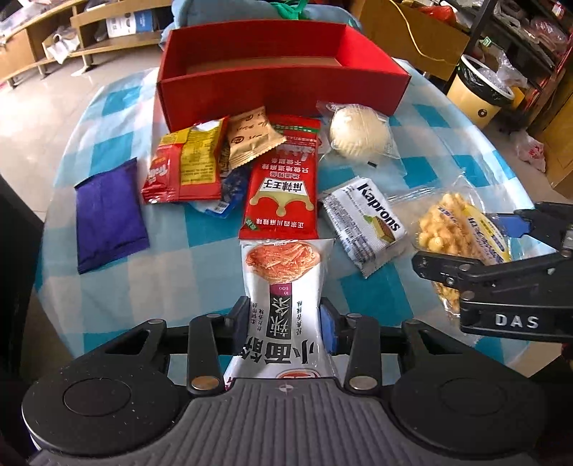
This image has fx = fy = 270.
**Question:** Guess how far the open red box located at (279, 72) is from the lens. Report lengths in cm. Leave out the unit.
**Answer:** 22.3

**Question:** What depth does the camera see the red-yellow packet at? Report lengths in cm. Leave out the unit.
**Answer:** 20.9

